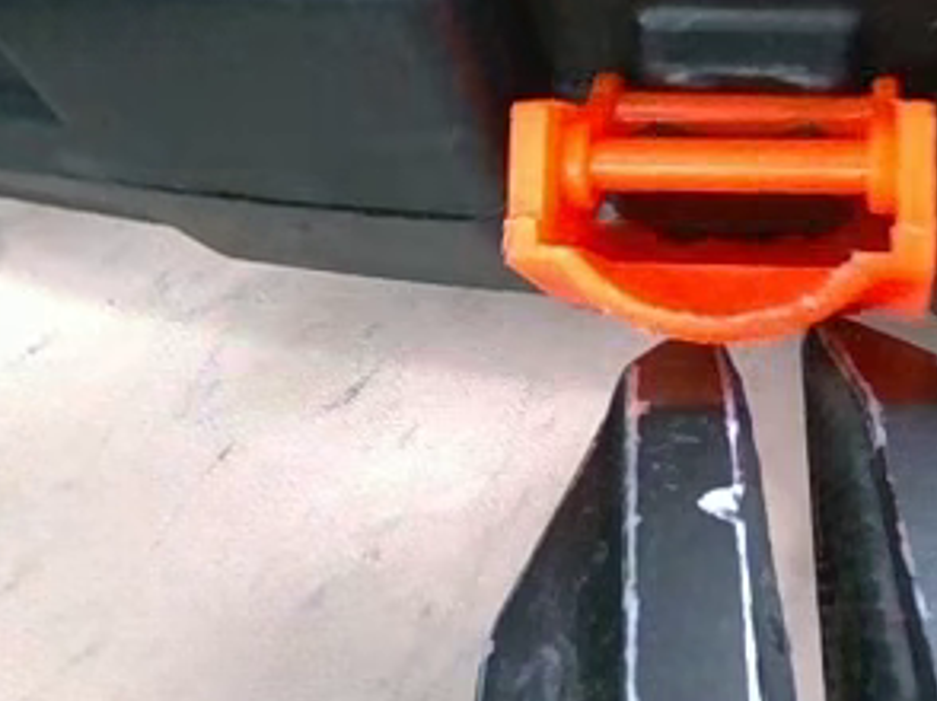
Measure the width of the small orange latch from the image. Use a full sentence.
To fit around the small orange latch, the fingers should spread 16 millimeters.
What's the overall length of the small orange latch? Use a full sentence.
In the real world, the longest dimension of the small orange latch is about 26 millimeters.
